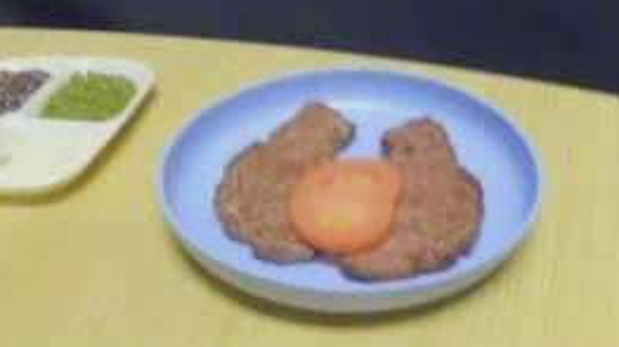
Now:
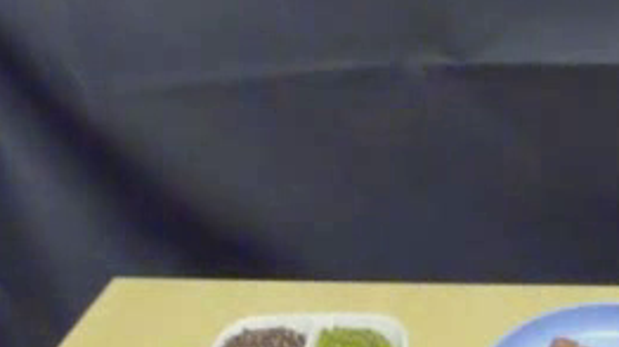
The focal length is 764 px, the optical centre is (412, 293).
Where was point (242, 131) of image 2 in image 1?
out of view
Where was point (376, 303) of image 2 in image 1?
[146, 53]
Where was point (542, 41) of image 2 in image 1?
out of view
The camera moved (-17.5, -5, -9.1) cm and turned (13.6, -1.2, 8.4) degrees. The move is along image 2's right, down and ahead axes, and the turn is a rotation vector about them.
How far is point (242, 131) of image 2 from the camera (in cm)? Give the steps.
In image 1: out of view, so can't triangulate
Depth by eye ≈ 73.0 cm
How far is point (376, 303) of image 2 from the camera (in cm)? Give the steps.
In image 1: (146, 53)
Lens distortion: too large to triangulate
Depth by eye ≈ 68.7 cm
